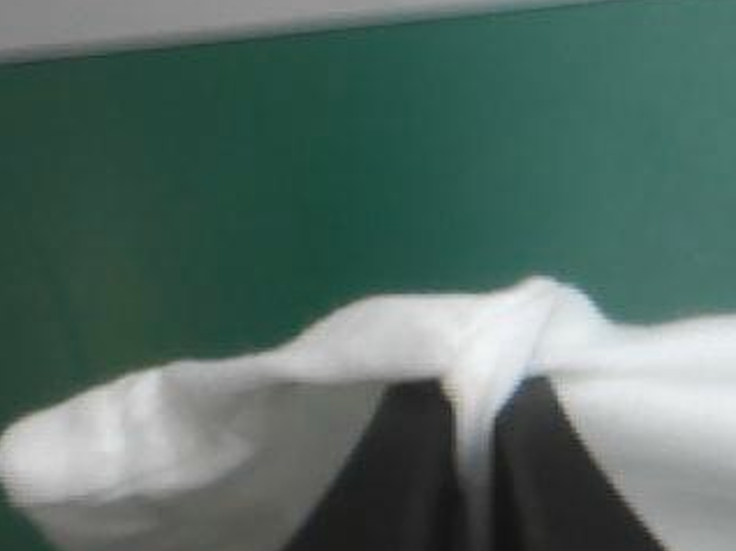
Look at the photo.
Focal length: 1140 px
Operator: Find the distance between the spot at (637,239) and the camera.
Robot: Somewhere near 470 mm.
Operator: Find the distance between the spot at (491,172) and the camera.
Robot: Somewhere near 493 mm.
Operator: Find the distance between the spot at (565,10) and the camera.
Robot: Somewhere near 519 mm.
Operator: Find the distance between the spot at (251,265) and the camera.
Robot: Somewhere near 497 mm.
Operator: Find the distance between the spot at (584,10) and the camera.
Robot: Somewhere near 517 mm.
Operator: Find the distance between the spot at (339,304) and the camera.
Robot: Somewhere near 483 mm.
